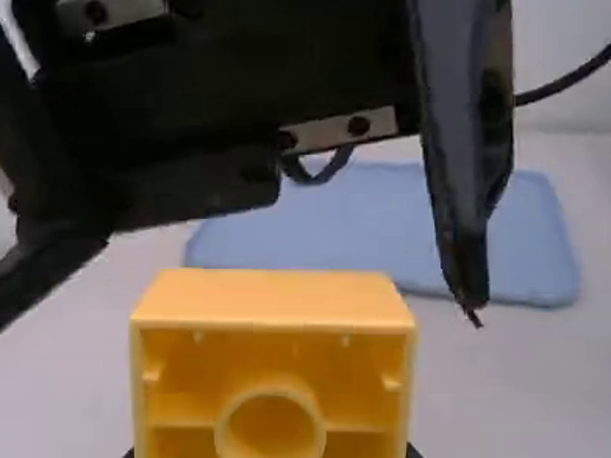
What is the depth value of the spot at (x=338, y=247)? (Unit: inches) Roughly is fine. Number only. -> 26
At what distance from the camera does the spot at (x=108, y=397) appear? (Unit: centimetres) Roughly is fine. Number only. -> 47
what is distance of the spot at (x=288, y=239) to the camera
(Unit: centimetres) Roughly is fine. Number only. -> 67
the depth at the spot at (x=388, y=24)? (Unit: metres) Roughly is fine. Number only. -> 0.14
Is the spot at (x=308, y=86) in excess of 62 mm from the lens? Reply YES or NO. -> YES.
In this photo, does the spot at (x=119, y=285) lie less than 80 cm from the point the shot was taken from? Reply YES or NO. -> YES.
